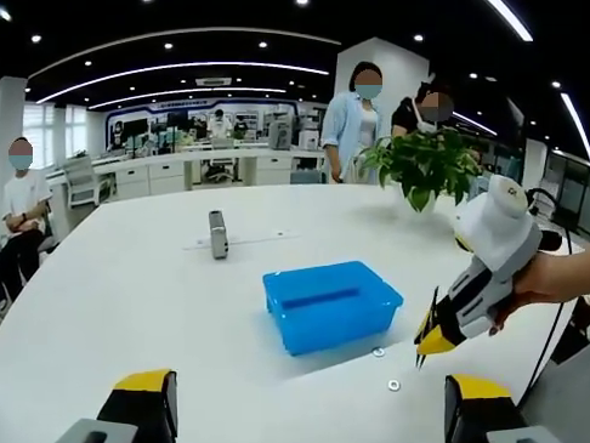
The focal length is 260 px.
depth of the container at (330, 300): 38.4 cm.
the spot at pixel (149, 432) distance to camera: 4.8 cm.
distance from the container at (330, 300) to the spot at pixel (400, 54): 348.0 cm.
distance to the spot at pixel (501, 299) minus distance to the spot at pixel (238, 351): -12.0 cm.
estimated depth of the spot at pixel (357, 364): 26.7 cm.
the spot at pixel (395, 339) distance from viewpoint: 30.6 cm.
